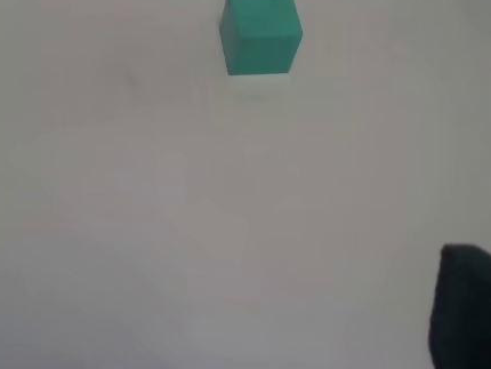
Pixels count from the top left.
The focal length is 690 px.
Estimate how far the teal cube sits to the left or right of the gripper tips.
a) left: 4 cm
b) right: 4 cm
b
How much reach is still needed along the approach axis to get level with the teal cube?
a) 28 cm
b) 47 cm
a
